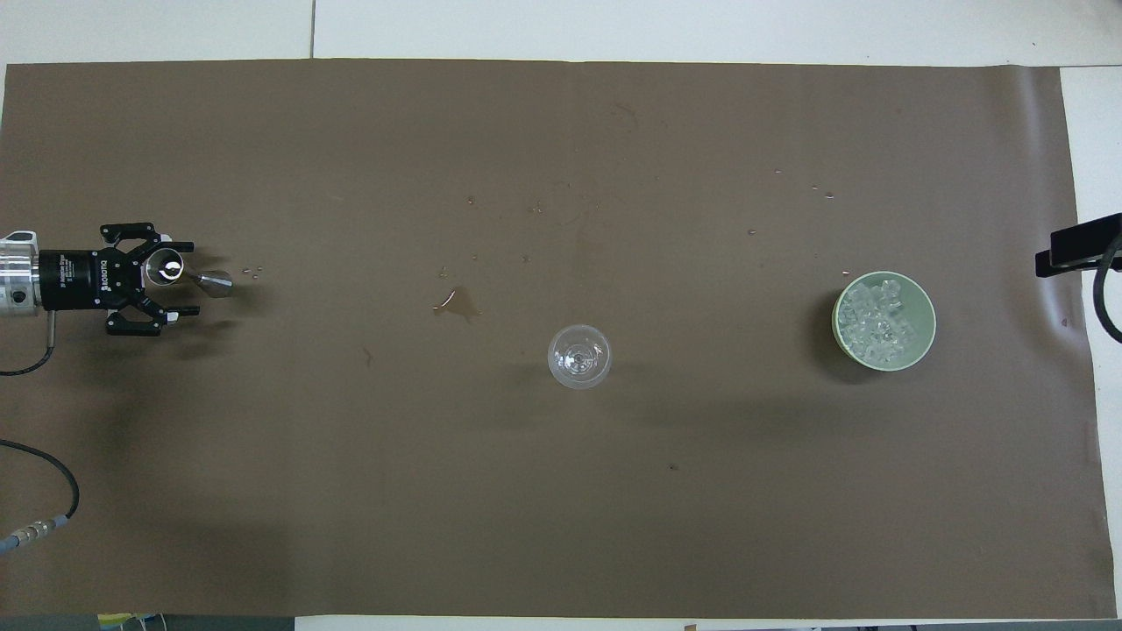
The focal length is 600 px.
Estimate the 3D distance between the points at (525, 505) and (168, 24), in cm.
89.9
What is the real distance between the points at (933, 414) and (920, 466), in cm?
7.4
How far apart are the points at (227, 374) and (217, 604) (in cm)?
30.7
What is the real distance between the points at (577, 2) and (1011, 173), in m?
0.693
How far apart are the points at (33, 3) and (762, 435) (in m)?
1.270
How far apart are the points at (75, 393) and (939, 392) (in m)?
1.215
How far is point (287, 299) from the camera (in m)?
0.852
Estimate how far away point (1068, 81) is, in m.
0.898
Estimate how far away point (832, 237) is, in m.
0.873
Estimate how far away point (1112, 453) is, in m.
0.836
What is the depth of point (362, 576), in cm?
81.5
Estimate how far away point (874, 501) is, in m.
0.825
